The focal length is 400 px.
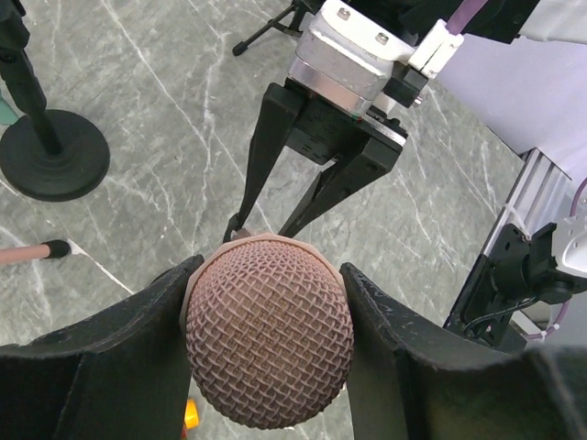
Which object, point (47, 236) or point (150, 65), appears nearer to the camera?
point (47, 236)

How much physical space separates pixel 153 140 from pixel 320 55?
37.8cm

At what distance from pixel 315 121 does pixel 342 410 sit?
14.52 inches

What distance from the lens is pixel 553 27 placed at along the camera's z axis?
0.225 m

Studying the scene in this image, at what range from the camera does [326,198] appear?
0.267 meters

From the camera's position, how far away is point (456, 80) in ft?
2.359

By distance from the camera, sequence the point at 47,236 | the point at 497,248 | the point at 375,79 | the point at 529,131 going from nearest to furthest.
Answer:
the point at 375,79 → the point at 47,236 → the point at 497,248 → the point at 529,131

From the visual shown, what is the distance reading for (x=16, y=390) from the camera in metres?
0.047

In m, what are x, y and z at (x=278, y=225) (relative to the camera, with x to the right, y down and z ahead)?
(-0.020, 0.008, 0.515)

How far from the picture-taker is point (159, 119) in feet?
1.653

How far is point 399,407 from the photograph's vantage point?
0.233 feet

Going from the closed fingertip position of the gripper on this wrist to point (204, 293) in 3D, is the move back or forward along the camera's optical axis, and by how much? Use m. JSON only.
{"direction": "back", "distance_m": 0.045}

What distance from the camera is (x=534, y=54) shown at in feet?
2.055

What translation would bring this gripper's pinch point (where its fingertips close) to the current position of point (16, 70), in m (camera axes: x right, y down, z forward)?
(-0.204, -0.133, 0.148)

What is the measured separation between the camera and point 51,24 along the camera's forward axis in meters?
0.493

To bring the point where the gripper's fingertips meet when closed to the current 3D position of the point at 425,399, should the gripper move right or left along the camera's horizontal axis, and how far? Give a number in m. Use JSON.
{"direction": "right", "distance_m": 0.028}

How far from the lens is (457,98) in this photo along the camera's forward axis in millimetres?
708

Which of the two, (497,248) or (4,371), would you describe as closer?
(4,371)

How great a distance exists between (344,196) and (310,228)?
267mm

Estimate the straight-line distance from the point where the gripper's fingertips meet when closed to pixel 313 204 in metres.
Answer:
0.129

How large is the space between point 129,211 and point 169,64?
0.215m

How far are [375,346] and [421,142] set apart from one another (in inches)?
23.90

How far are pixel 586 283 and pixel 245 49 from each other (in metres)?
0.542

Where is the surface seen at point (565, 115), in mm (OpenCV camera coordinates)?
(460, -176, 670)

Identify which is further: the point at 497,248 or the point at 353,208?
the point at 497,248

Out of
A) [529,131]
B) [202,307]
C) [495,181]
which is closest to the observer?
[202,307]

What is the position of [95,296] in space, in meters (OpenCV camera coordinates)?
(-0.211, 0.082, 0.418)
